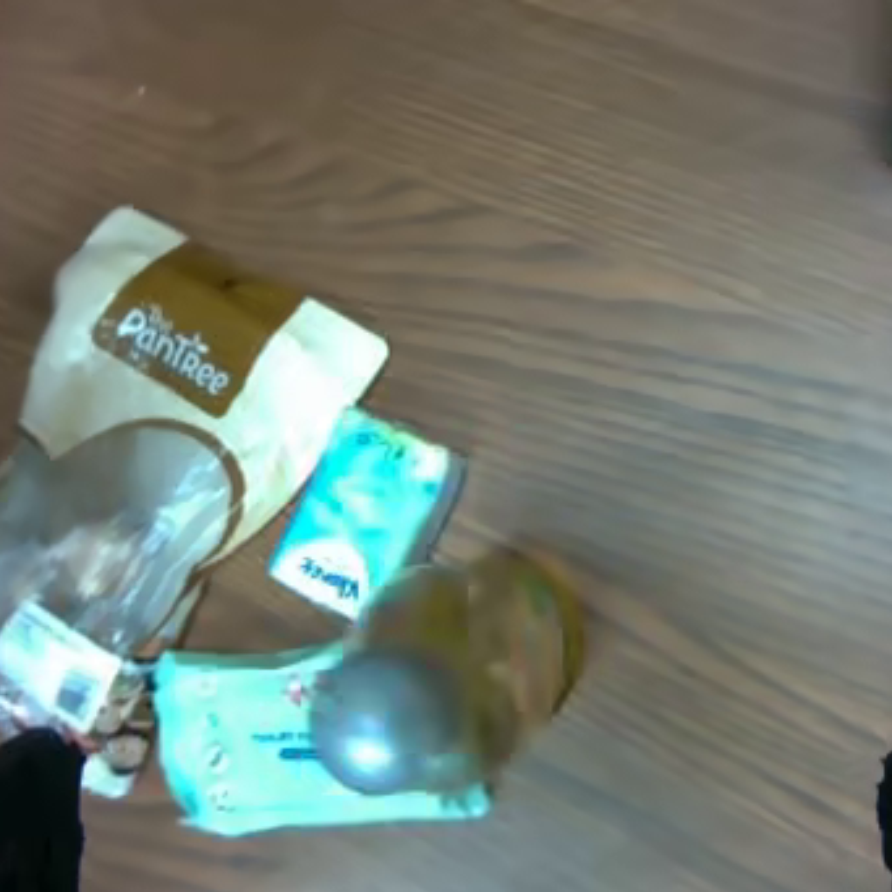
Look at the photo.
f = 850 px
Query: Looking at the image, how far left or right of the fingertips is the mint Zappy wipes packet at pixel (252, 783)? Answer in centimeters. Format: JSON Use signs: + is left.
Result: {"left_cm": 10.1}
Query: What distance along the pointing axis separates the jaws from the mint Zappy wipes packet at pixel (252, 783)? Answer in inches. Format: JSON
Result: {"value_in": 7.1}
